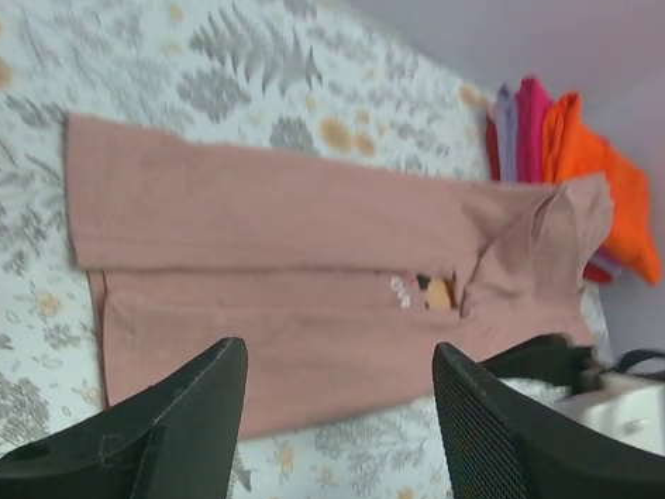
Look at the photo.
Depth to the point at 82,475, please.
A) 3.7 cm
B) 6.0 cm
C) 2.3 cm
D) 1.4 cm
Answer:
B)
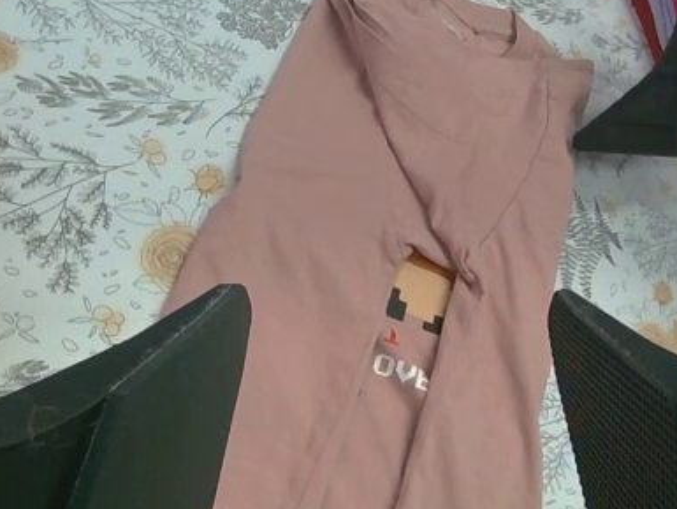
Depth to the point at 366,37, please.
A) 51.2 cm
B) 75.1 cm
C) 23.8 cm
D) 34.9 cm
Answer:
A)
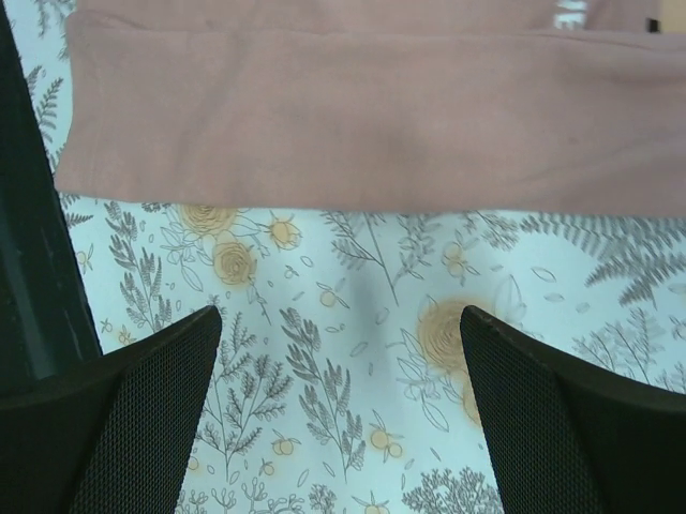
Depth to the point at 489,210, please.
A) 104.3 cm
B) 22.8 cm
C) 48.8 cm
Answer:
B)
